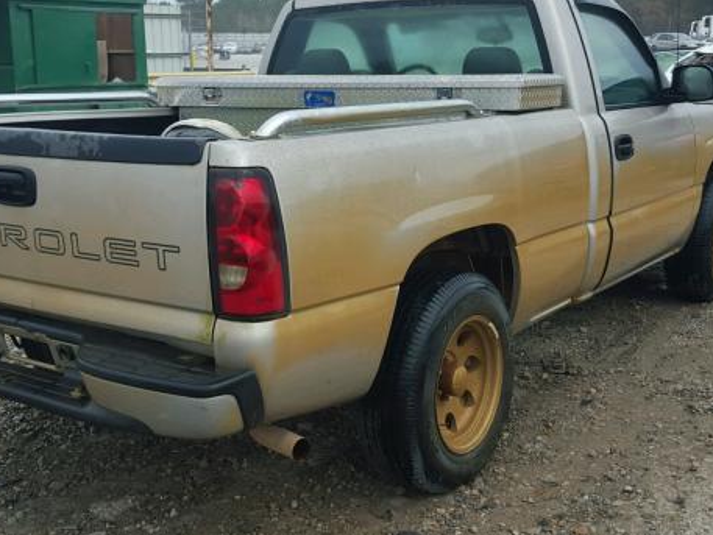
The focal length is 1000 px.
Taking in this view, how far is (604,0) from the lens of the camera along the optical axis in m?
5.07

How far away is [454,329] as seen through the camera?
11.6 feet

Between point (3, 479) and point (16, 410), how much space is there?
0.68m

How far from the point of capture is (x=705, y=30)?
37400 mm

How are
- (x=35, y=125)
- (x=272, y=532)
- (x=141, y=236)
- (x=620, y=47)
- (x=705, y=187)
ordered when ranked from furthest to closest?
1. (x=705, y=187)
2. (x=620, y=47)
3. (x=35, y=125)
4. (x=272, y=532)
5. (x=141, y=236)

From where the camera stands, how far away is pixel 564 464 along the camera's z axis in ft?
13.3

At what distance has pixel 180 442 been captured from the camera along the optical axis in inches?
161

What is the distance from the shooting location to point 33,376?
10.5 feet

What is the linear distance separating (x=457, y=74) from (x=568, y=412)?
5.50 ft

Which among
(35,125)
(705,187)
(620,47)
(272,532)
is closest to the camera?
(272,532)

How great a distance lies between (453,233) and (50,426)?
78.8 inches

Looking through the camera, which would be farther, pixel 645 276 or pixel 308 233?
pixel 645 276

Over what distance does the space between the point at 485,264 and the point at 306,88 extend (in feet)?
4.02

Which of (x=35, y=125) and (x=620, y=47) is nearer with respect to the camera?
(x=35, y=125)

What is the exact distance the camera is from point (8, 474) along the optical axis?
3.85m

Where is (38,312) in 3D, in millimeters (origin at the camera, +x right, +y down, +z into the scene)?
(-1035, 148, 3213)

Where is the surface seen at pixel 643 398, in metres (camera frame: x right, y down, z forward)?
(1.35, 0.62, 4.80)

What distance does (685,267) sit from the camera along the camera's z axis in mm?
6125

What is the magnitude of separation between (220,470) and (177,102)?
6.53 feet

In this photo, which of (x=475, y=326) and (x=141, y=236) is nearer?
(x=141, y=236)

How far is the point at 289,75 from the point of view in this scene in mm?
5106

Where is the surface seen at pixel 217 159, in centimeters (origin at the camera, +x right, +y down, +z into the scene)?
(-38, -30, 275)

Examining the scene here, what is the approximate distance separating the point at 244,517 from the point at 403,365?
809 mm
